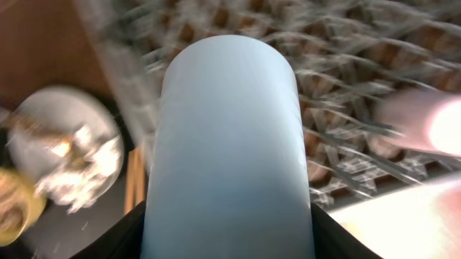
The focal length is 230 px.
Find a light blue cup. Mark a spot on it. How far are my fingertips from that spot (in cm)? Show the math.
Where the fingertips would meet: at (227, 214), depth: about 9.5 cm
Light blue cup: at (227, 211), depth: about 6.7 cm
Forward = object depth - fingertip depth = 6.7 - 9.5 = -2.8 cm
Right of the fingertips: about 0.0 cm
Down from the fingertips: about -1.1 cm
Distance = sqrt(forward^2 + right^2 + down^2) = sqrt((-2.8)^2 + 0.0^2 + (-1.1)^2) = 3.0 cm
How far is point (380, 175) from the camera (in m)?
0.329
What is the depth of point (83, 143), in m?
0.360
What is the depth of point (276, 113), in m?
0.085
